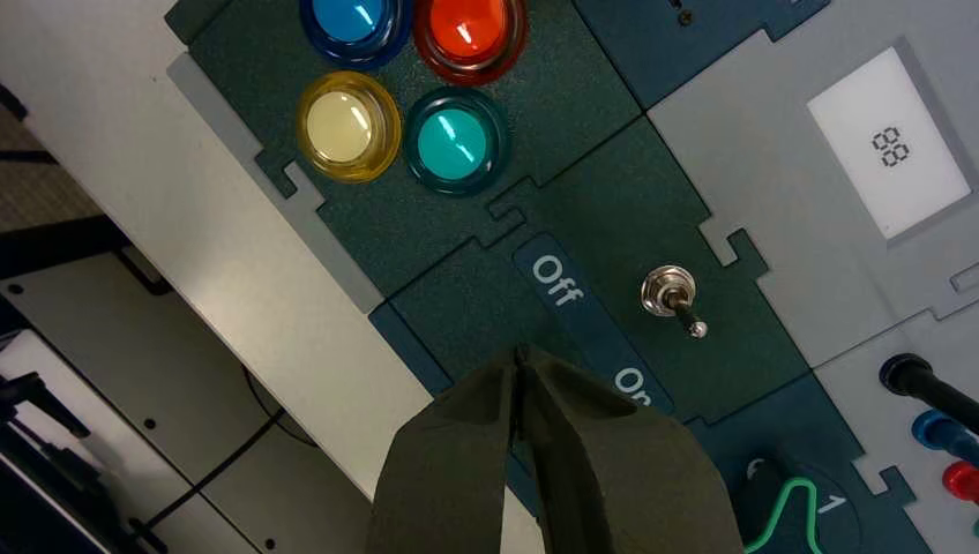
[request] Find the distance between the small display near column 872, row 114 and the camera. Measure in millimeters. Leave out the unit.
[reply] 135
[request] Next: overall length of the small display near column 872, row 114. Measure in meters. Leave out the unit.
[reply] 0.048
